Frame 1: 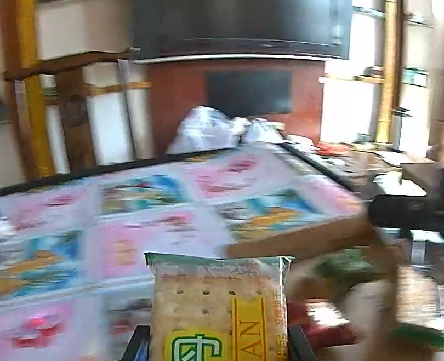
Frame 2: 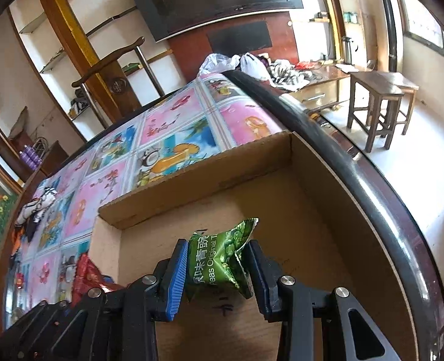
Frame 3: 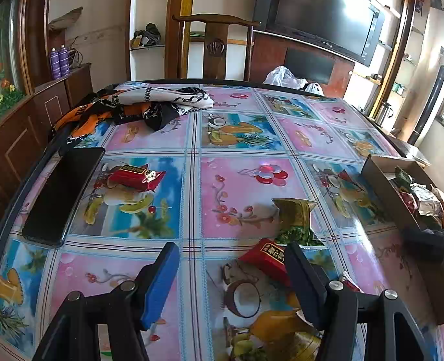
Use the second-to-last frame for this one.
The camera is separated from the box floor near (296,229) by 0.4 feet.
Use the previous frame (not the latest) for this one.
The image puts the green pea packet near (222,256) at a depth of 0.3 feet.
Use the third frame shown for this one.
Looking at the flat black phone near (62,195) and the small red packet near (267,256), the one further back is the flat black phone.
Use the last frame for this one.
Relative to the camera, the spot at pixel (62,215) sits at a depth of 0.6 feet.
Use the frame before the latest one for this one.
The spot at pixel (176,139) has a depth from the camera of 0.9 feet.
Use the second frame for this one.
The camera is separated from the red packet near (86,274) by 0.3 feet.
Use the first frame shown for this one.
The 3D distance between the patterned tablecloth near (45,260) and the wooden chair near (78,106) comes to 2.7 feet.
